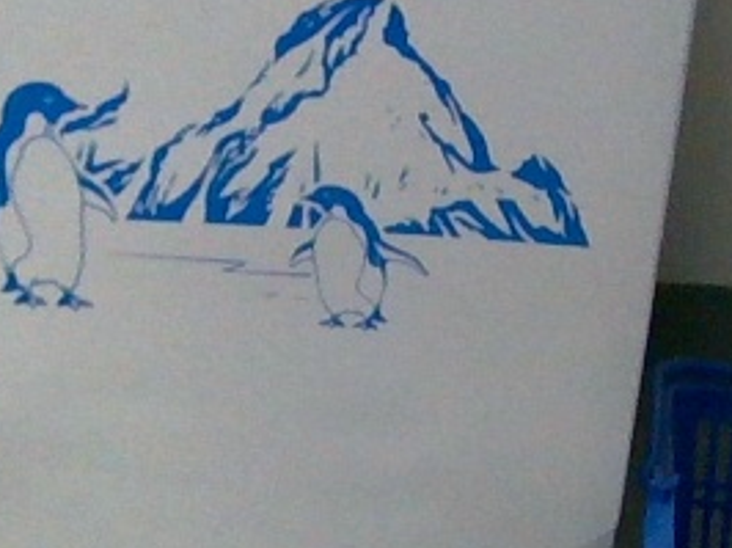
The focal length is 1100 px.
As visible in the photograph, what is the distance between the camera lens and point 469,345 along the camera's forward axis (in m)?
0.621

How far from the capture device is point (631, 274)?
1.941 ft

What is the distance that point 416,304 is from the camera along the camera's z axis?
0.616m

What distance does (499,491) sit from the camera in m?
0.657

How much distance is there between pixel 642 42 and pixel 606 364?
176 mm

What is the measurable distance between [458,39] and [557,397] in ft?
0.683

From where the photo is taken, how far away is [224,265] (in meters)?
0.623

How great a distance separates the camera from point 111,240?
0.626m

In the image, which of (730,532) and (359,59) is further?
(730,532)

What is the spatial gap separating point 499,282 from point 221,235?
156 millimetres

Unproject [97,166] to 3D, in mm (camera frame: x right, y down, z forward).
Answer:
(-147, -58, 609)

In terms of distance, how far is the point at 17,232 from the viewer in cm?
63.3

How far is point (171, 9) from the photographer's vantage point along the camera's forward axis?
1.873 ft

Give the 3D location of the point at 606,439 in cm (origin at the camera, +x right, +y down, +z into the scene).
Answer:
(14.0, 9.7, 63.4)

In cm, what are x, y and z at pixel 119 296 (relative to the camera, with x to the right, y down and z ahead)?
(-14.3, 1.4, 63.9)

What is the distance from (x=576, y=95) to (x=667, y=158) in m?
0.057

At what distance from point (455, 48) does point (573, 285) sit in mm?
141

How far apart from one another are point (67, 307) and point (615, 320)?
1.036ft

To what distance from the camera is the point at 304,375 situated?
643 millimetres
